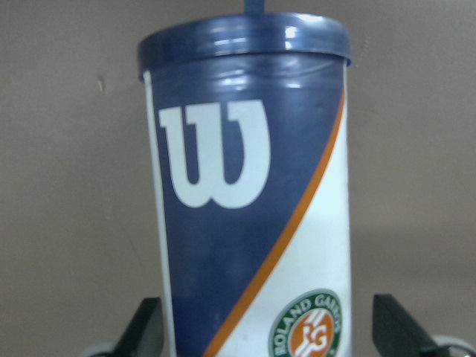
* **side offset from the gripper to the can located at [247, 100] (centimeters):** left 0.9
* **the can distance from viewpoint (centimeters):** 9.8
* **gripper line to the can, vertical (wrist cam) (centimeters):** up 8.6
